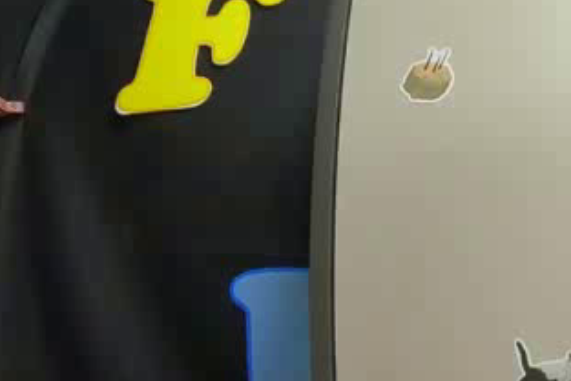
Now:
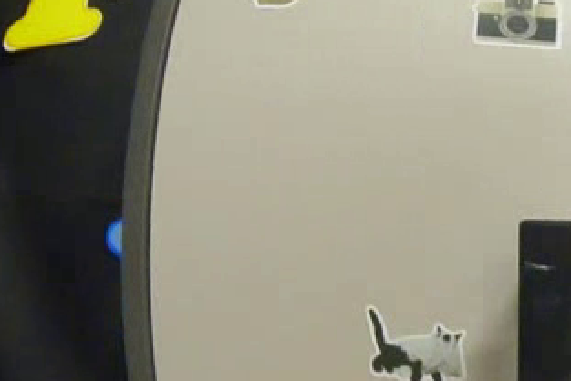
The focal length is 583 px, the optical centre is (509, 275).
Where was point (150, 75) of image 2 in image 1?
[323, 158]
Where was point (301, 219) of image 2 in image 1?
[461, 273]
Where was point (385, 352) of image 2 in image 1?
[529, 374]
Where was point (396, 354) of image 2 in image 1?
[538, 375]
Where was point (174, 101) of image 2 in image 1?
[346, 178]
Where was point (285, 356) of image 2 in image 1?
[449, 380]
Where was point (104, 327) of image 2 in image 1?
[228, 366]
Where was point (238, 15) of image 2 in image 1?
[394, 108]
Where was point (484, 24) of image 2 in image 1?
out of view
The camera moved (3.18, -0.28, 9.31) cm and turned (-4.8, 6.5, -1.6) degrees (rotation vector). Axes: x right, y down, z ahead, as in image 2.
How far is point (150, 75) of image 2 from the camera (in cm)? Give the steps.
In image 1: (323, 158)
Lens distortion: too large to triangulate
Depth by eye ≈ 26.6 cm
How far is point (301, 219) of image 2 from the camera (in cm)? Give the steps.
In image 1: (461, 273)
Lens distortion: too large to triangulate
Depth by eye ≈ 28.6 cm
